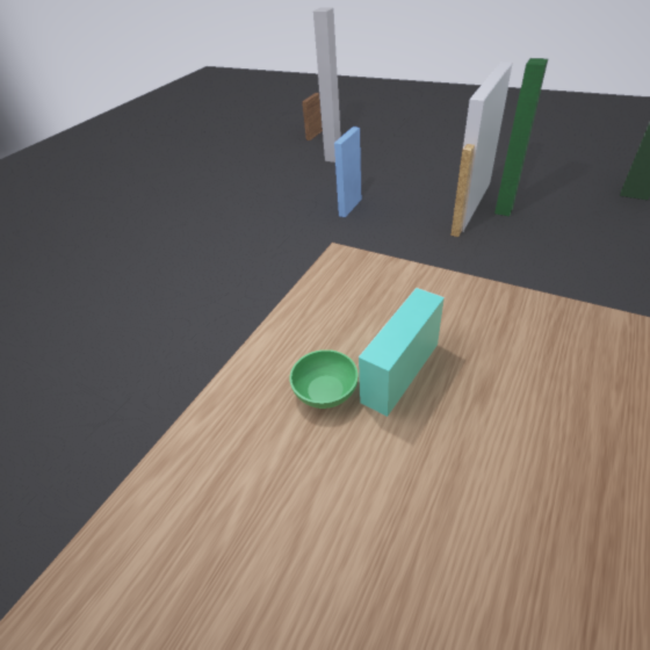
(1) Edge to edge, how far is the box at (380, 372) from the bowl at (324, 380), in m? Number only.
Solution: 0.01
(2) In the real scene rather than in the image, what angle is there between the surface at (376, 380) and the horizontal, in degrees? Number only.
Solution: 90
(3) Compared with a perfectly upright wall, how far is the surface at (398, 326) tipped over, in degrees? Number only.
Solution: 90
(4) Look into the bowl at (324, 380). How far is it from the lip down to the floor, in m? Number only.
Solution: 0.05
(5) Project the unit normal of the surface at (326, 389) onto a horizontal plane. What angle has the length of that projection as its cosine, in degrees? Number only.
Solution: 90
